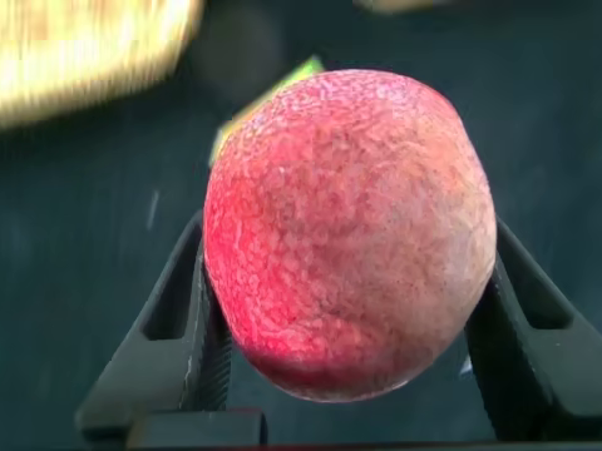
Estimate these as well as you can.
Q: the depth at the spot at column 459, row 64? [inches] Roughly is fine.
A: It's roughly 10 inches from the lens.
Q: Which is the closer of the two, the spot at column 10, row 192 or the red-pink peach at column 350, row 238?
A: the red-pink peach at column 350, row 238
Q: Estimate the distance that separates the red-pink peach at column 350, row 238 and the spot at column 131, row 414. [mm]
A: It comes to 43 millimetres.
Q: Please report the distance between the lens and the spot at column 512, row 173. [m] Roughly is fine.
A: Looks like 0.29 metres.
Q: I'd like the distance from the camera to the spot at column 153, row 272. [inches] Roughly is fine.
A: 9 inches.
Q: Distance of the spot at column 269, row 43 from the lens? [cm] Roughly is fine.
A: It's about 21 centimetres away.
